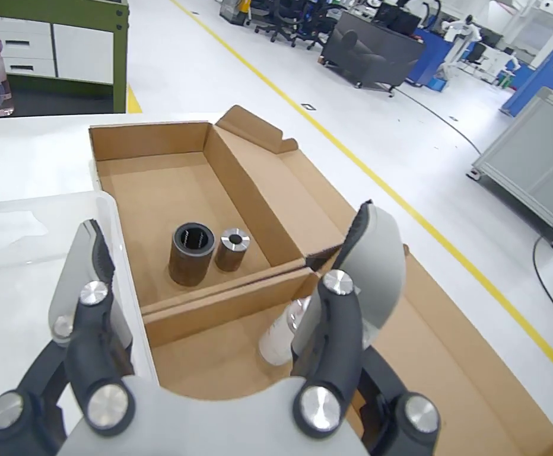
The smaller grey cylinder at <235, 249> sits 0.36 m from the camera.
Pixel <15, 258> sits 0.28 m from the camera.
Pixel <514, 154> sits 2.54 m from the camera.
The dark cylinder at <192, 254> sits 0.31 m from the camera.
The small white bottle at <275, 341> sits 0.30 m from the camera.
